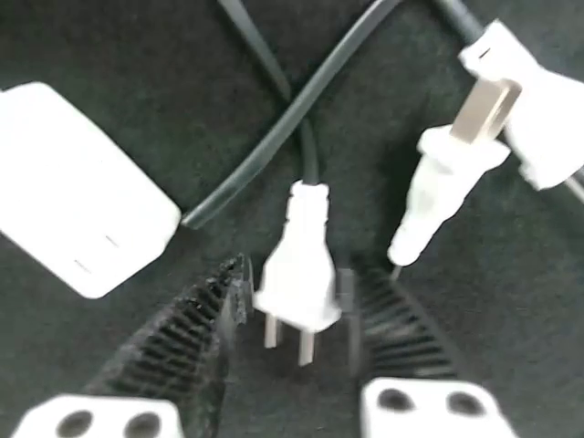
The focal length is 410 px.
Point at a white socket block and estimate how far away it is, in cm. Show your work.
Location: (83, 187)
Opposite edges: (19, 245), (109, 138)
Size in pixels = √((109 − 19)² + (245 − 138)²) = 140 px
True size ≈ 3.4 cm
Depth = focal length × true size ÷ size in pixels = 410 × 3.4 ÷ 140 = 10.0 cm
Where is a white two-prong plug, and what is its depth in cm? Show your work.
Location: (297, 287)
Opposite edges: (267, 259), (335, 282)
Size in pixels = √((335 − 267)² + (282 − 259)²) = 72 px
True size ≈ 2.1 cm
Depth = focal length × true size ÷ size in pixels = 410 × 2.1 ÷ 72 = 12.0 cm
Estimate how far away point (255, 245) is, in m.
0.124
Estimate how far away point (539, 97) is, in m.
0.098
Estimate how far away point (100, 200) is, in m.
0.098
